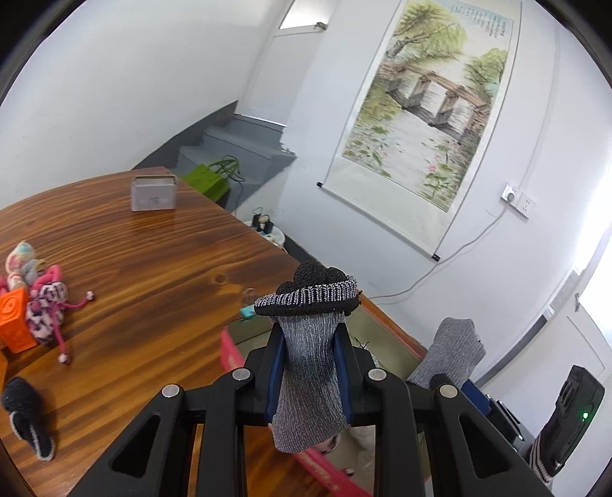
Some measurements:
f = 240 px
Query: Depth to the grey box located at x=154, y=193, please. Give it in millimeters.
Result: About 405 millimeters
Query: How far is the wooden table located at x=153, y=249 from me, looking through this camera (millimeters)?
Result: About 335 millimeters
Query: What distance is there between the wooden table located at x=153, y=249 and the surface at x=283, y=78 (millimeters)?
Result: About 1728 millimeters
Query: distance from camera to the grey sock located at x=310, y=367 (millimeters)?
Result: About 104 millimeters
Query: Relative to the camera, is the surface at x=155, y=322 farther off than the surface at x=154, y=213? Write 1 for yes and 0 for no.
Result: 0
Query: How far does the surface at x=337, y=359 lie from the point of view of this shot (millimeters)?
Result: About 93 millimeters
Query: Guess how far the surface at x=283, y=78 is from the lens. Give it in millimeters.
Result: About 1345 millimeters
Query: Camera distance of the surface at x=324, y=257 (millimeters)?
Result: About 1445 millimeters
